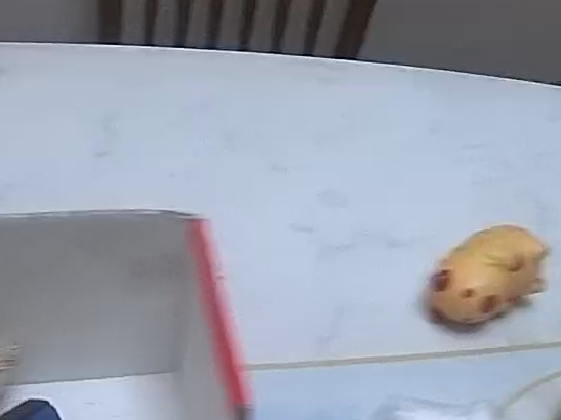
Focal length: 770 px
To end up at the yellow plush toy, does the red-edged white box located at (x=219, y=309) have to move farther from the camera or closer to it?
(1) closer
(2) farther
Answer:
(2) farther
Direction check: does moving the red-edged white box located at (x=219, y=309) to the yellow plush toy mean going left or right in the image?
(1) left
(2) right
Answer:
(2) right
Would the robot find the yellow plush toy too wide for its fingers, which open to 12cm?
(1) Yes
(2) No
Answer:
(2) No
